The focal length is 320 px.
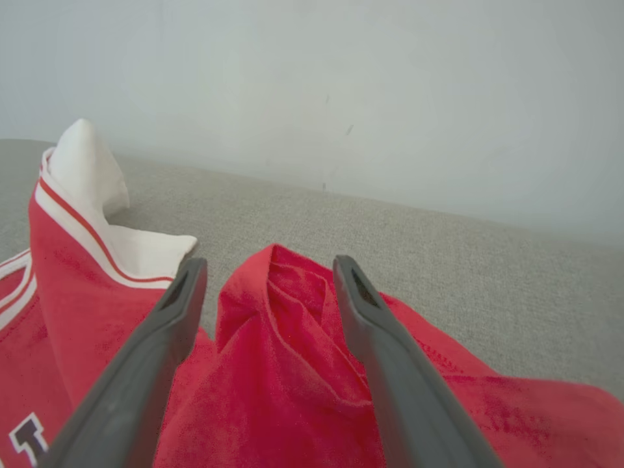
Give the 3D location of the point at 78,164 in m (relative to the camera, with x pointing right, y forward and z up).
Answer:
(-0.154, 0.197, 0.046)

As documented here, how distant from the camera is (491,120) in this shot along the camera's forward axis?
0.376 m

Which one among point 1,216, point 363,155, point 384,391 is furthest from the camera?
point 363,155

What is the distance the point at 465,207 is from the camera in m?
0.437

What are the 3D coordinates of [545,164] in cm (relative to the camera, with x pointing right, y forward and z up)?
(26.2, 38.3, 7.8)

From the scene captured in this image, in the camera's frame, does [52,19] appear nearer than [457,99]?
No

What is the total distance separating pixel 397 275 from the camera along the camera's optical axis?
8.41 inches

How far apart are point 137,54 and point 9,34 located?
0.281 metres

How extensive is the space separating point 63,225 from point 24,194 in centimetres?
21.1

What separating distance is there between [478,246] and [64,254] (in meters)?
0.274

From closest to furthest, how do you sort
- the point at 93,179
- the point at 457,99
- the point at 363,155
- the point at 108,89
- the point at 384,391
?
1. the point at 384,391
2. the point at 93,179
3. the point at 457,99
4. the point at 363,155
5. the point at 108,89

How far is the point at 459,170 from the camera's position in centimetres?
41.5

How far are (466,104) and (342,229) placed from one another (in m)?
0.232

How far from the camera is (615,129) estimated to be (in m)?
0.345

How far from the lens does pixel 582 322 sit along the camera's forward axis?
186 mm

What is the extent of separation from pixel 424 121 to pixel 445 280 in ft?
0.820

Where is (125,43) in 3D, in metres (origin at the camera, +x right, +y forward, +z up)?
(-0.271, 0.449, 0.278)

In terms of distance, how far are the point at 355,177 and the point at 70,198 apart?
1.155 ft

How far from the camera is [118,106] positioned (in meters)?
0.513

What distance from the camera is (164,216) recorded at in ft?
0.873

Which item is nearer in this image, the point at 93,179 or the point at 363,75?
the point at 93,179

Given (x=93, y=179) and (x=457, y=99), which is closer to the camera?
(x=93, y=179)

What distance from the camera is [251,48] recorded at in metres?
0.407
